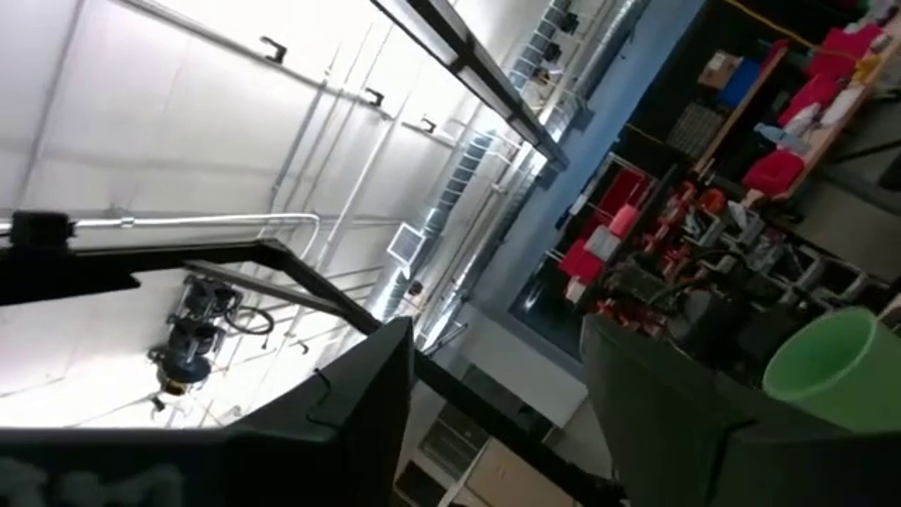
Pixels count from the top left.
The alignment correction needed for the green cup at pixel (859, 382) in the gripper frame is 10.0 inches right and 4.9 inches down.
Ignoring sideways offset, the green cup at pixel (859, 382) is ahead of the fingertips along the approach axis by 6.0 inches.
